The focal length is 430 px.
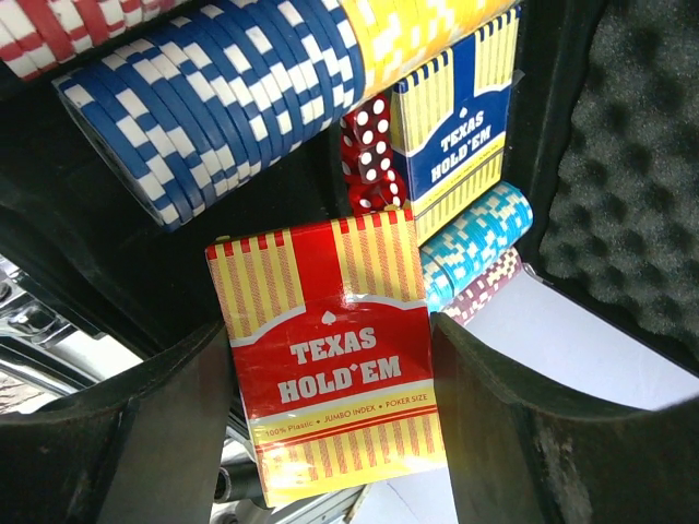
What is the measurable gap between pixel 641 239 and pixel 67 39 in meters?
0.268

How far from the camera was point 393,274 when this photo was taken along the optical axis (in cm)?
13.4

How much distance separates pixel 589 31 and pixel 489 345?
27.5 cm

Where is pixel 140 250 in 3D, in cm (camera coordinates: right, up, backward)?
(-5.7, 0.4, -11.5)

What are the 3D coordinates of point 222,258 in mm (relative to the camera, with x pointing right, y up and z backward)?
(-38, 2, -126)

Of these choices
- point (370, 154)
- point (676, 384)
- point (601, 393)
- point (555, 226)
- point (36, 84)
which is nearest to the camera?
point (36, 84)

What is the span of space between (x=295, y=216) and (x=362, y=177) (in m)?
0.033

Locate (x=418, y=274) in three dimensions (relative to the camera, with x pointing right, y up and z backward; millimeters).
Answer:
(21, -3, -136)

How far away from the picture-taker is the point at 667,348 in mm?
260

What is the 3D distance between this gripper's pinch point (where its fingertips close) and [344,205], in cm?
5.3

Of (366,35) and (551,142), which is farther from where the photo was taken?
(551,142)

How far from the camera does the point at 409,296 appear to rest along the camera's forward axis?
137 millimetres

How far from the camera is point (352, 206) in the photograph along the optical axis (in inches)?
7.05

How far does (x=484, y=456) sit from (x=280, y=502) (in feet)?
0.288

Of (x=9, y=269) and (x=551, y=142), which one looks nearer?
(x=9, y=269)

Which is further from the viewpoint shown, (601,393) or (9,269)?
(601,393)

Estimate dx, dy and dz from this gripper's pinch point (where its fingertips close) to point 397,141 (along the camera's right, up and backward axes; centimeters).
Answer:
(2.3, 6.7, -1.7)

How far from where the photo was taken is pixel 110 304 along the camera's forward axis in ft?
0.355

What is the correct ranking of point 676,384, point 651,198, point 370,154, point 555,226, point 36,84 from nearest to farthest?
point 36,84 < point 370,154 < point 651,198 < point 555,226 < point 676,384

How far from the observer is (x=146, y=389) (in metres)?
0.084

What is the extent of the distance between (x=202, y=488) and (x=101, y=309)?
0.169ft

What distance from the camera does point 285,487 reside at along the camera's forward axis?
142 millimetres

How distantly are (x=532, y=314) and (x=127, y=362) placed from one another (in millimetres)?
315

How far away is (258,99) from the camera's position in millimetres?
94

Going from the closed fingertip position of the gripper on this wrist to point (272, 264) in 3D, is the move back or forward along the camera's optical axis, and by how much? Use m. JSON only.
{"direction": "back", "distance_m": 0.021}

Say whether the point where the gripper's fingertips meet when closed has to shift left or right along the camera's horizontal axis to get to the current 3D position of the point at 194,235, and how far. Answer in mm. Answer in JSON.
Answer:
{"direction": "left", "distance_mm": 45}

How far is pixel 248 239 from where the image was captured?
126 millimetres
